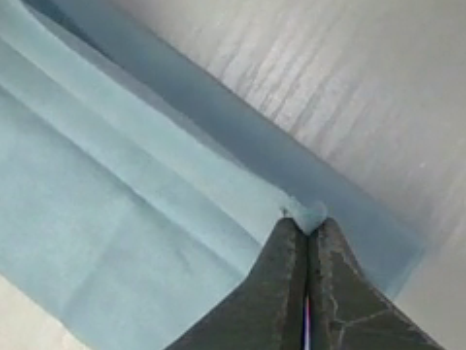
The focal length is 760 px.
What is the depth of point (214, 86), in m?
0.188
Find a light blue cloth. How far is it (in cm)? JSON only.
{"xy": [117, 203], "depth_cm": 19.2}
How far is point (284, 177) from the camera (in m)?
0.182
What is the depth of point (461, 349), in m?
0.172
